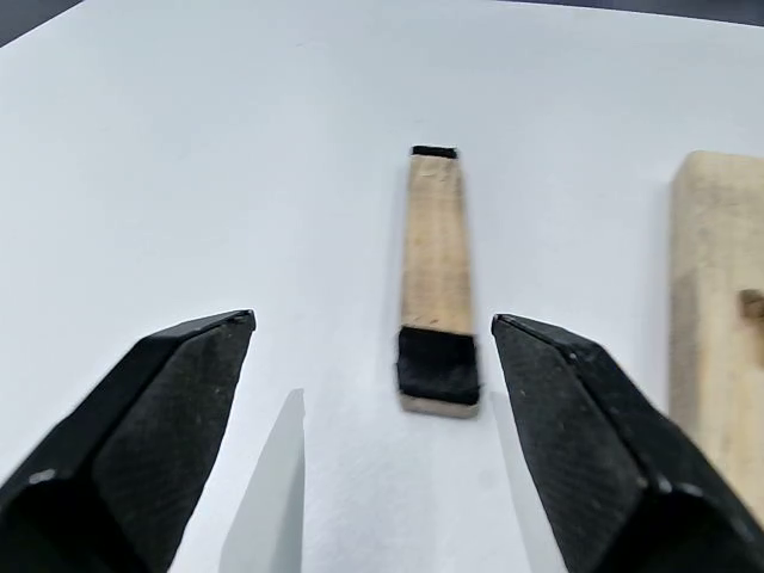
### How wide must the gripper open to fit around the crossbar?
0.023 meters

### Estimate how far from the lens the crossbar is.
0.126 meters

